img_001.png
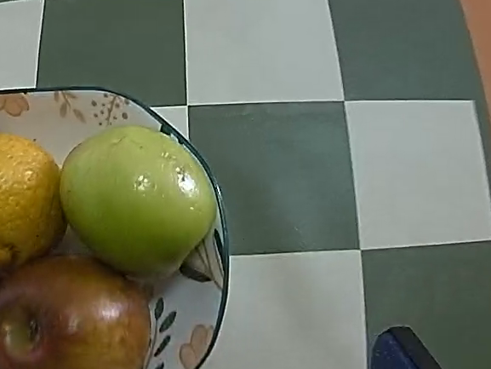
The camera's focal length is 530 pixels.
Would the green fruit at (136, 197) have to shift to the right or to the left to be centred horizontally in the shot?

right

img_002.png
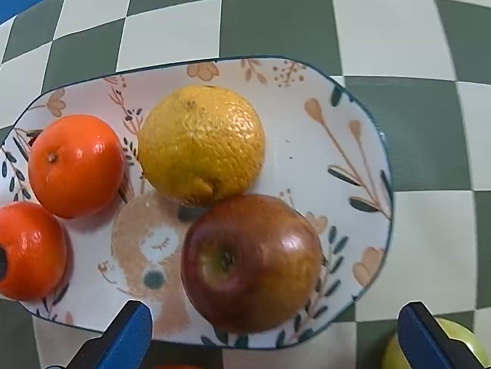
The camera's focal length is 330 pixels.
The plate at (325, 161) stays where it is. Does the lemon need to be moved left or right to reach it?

right

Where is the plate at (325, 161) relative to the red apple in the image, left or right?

right

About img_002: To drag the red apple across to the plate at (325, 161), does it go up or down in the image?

up

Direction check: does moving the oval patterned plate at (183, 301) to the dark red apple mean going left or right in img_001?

left

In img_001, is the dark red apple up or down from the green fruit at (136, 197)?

down

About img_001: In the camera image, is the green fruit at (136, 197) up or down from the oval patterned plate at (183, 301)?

up

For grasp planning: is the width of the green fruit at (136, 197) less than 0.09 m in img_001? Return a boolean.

true

